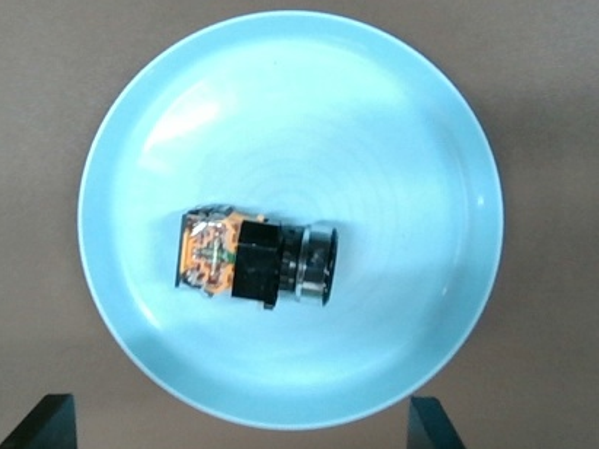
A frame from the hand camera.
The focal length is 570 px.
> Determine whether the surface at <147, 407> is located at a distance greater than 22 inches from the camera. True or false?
false
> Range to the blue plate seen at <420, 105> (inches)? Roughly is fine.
10 inches
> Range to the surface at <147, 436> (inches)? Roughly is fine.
11 inches
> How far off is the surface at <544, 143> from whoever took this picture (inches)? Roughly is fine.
10 inches
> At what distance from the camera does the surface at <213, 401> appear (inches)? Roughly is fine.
10 inches
